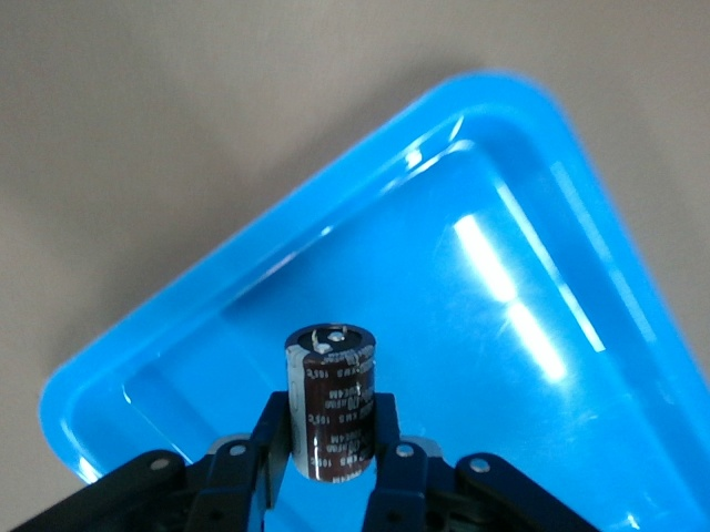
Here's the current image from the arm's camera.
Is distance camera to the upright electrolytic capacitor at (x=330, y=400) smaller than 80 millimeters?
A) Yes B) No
B)
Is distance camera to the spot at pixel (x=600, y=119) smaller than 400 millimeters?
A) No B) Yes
B)
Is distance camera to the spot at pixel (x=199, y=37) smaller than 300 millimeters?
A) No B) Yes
B)
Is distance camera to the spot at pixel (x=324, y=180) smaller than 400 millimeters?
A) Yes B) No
A)
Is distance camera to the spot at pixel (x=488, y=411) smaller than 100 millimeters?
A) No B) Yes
A)
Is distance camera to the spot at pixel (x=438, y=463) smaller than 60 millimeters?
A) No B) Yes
A)
